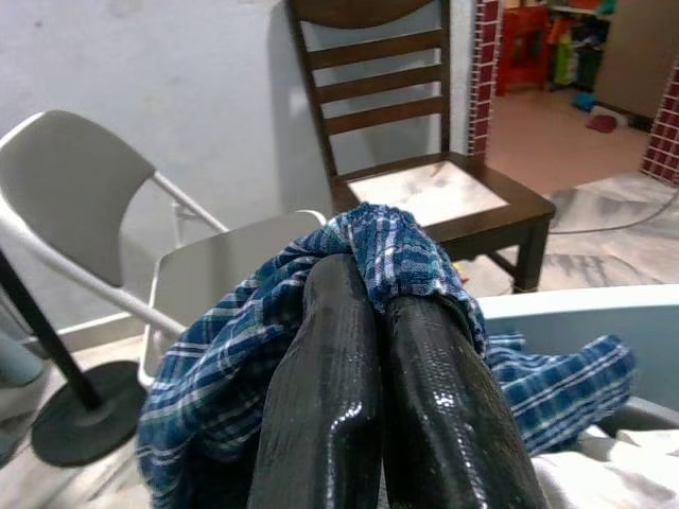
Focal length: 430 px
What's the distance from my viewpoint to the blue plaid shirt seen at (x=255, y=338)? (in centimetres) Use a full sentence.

From the lens, the blue plaid shirt seen at (x=255, y=338) is about 10.9 centimetres away.

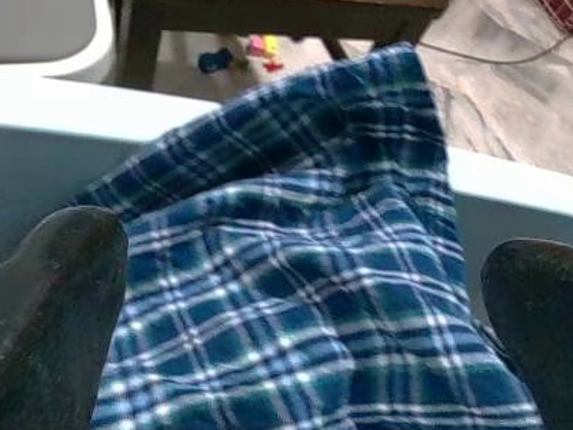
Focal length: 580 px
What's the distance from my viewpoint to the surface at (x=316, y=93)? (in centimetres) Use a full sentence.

From the lens, the surface at (x=316, y=93) is about 19.8 centimetres away.

